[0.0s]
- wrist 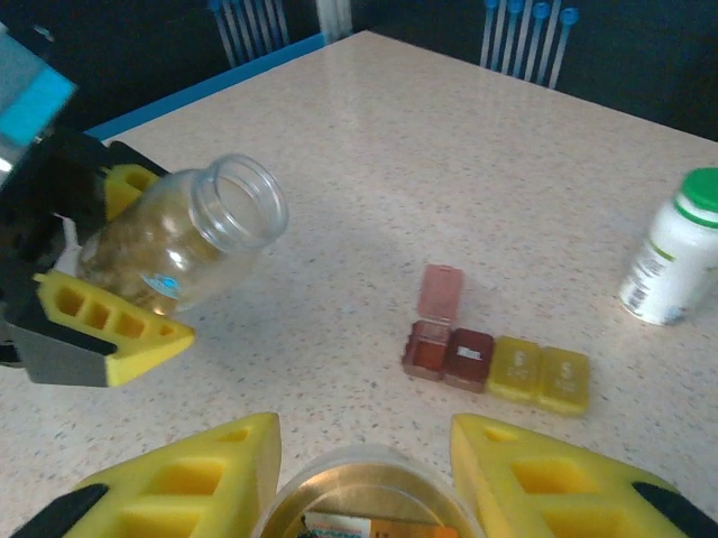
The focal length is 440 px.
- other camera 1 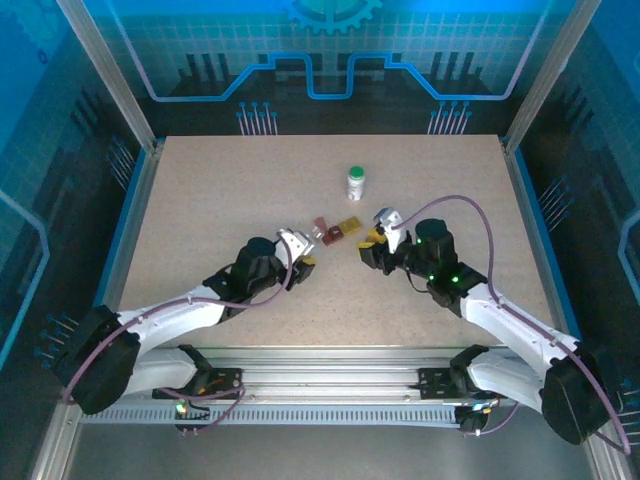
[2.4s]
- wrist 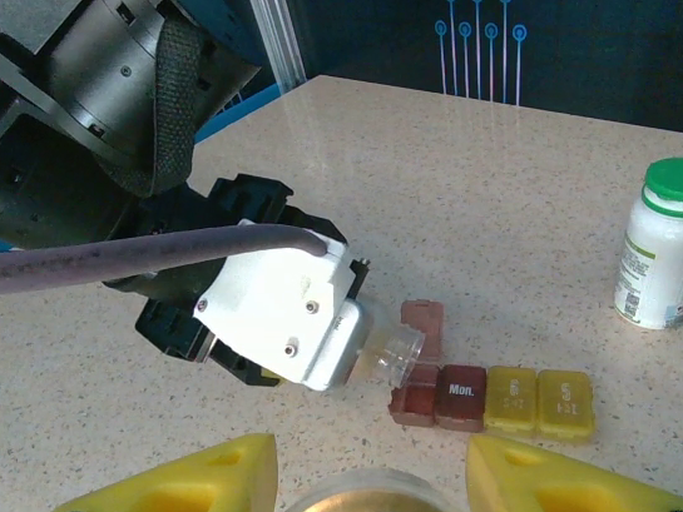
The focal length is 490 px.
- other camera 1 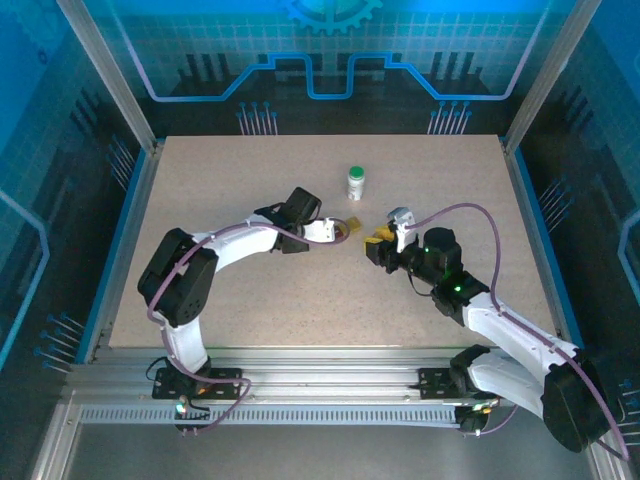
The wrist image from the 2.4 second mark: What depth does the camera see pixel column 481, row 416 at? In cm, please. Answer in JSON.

{"value_cm": 27.4}

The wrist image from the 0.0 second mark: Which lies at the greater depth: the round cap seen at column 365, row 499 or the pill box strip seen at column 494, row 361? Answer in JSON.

{"value": "pill box strip"}

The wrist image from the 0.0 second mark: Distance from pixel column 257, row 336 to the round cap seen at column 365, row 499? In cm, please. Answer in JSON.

{"value_cm": 28.5}

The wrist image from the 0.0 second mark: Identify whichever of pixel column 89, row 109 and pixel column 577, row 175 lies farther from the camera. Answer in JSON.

{"value": "pixel column 89, row 109"}

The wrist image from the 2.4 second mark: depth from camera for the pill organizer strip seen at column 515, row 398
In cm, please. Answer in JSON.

{"value_cm": 27.5}

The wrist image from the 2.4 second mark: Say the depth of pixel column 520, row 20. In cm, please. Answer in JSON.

{"value_cm": 54.5}

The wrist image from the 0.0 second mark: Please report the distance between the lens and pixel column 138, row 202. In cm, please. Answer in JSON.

{"value_cm": 16.8}

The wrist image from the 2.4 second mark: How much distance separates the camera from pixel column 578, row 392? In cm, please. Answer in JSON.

{"value_cm": 26.9}

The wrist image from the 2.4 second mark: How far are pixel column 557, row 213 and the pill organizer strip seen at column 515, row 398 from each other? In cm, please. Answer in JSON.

{"value_cm": 21.7}

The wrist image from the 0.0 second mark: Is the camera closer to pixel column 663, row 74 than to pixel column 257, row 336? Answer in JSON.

{"value": false}

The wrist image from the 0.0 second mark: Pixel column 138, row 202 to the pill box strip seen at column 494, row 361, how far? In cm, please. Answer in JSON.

{"value_cm": 22.3}

